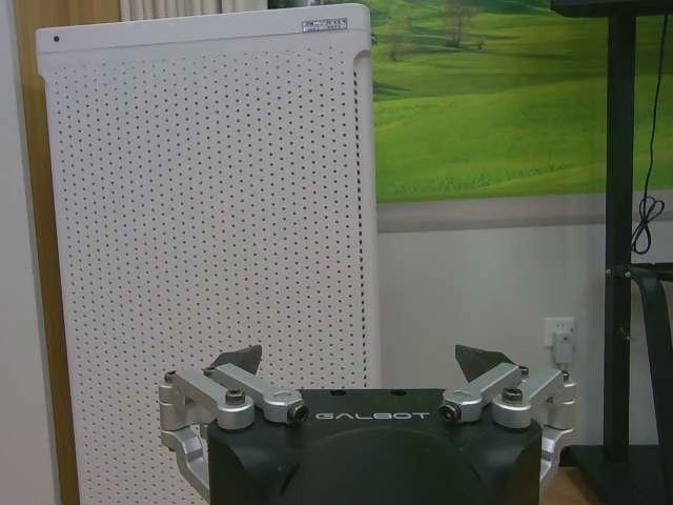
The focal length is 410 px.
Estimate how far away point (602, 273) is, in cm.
114.6
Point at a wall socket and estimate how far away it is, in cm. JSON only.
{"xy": [559, 339], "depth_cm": 114.7}
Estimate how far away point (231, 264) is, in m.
0.689
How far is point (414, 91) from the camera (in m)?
1.155
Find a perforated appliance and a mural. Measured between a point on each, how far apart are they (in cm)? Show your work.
Perforated appliance: at (211, 210), depth ≈ 68.5 cm
Mural: at (484, 95), depth ≈ 113.7 cm
Difference in the image plane ≈ 72.0 cm
Depth difference = 113.7 − 68.5 = 45.2 cm
Total distance = √(difference in the image plane² + depth difference²) = √(72.0² + 45.2²) = 85.0 cm
